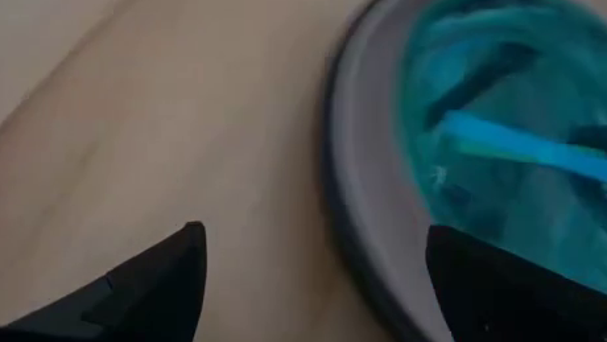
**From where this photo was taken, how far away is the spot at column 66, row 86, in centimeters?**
I'd say 16.1 cm.

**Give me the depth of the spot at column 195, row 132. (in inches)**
I'd estimate 6.8 in.

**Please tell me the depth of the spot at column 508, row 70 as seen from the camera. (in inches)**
7.6 in.

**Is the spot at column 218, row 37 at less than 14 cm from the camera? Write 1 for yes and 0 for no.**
0

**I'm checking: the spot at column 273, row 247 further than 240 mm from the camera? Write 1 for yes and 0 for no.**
0

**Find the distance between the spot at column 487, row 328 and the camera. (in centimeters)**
I'd estimate 8.2 cm.

